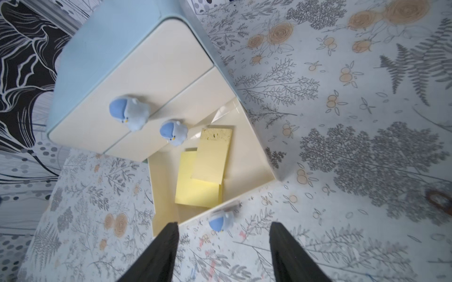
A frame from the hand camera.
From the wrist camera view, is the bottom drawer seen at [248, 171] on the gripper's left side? no
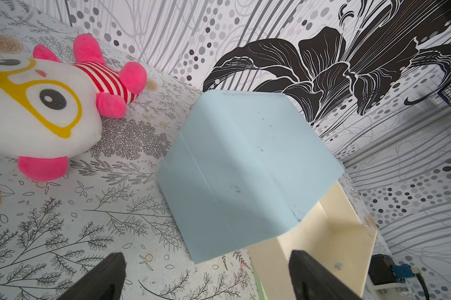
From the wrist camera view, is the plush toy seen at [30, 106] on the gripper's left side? yes
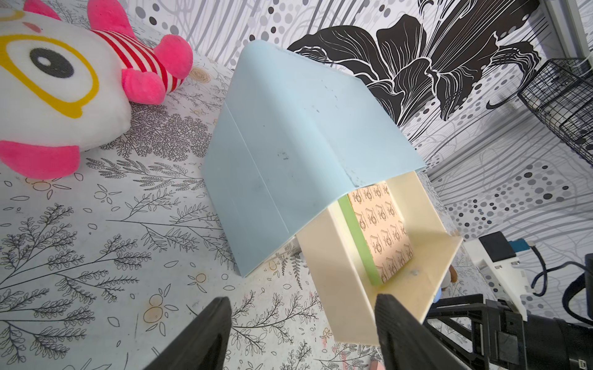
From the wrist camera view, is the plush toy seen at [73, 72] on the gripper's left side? yes
